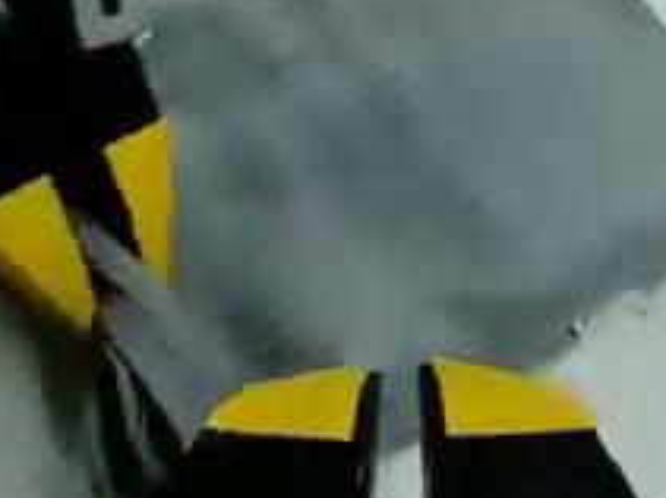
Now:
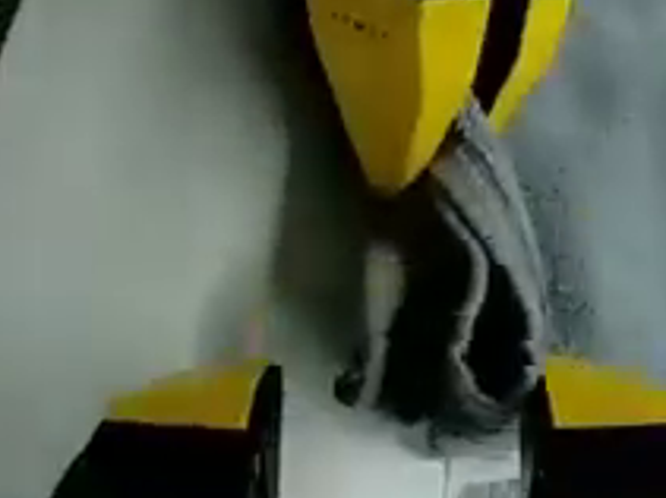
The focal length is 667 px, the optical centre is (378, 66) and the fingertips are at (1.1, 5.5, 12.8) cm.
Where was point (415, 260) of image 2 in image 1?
[102, 392]
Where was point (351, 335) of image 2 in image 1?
[89, 458]
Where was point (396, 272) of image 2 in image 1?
[95, 406]
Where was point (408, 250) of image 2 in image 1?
[98, 387]
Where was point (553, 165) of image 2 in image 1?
[234, 255]
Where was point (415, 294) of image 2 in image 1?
[108, 416]
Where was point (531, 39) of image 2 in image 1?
[132, 181]
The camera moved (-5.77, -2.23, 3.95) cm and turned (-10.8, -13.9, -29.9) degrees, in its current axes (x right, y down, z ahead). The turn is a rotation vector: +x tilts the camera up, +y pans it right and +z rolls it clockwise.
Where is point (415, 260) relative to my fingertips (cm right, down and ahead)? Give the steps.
In image 1: (102, 392)
Lens distortion: too large to triangulate
Estimated depth ≈ 14.0 cm
Right of the camera = (x - centre x) × depth / focal length = (415 - 378) × 14.0 / 667 = 0.8 cm
Down from the camera = (y - centre y) × depth / focal length = (260 - 66) × 14.0 / 667 = 4.1 cm
Offset = (right, down, depth) - fingertips = (0.8, 4.1, 14.0) - (1.1, 5.5, 12.8) = (-0.3, -1.4, 1.2) cm
Between the fingers? maybe
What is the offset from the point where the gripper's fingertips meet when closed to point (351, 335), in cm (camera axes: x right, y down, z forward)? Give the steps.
In image 1: (89, 458)
Lens distortion: too large to triangulate
Estimated depth ≈ 13.8 cm
Right of the camera ≈ -0.6 cm
Down from the camera ≈ 5.9 cm
Offset = (right, down, depth) - fingertips = (-0.6, 5.9, 13.8) - (1.1, 5.5, 12.8) = (-1.7, 0.4, 1.0) cm
Between the fingers? maybe
